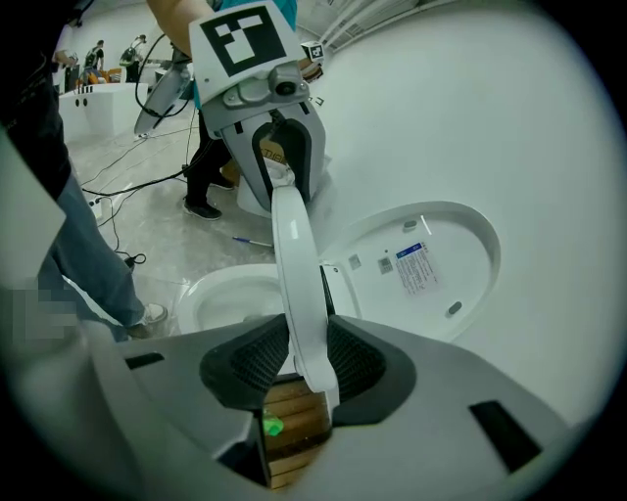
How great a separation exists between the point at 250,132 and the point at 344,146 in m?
1.17

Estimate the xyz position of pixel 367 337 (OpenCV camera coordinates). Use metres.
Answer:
(0.031, 0.050, 0.071)

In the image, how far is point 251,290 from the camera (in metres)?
0.57

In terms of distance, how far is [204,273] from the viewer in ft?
2.54

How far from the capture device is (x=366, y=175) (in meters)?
0.76

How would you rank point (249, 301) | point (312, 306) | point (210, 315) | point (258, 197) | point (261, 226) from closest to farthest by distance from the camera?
point (312, 306)
point (258, 197)
point (210, 315)
point (249, 301)
point (261, 226)

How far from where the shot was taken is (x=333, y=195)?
1.02 metres

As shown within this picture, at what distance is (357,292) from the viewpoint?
19.25 inches

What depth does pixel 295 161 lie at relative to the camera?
0.17m

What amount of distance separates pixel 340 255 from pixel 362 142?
0.81m

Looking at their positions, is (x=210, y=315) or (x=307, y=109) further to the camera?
(x=210, y=315)

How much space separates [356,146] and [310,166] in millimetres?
1005

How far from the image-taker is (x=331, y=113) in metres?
1.37

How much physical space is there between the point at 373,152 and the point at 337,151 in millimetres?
444

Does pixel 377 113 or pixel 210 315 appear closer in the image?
pixel 210 315

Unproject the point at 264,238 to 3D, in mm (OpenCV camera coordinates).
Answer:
(-385, -57, 1163)

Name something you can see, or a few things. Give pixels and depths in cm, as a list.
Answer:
- bowl (222, 293): 47.9 cm
- upright lid (431, 253): 35.5 cm

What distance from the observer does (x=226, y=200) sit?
1177 millimetres
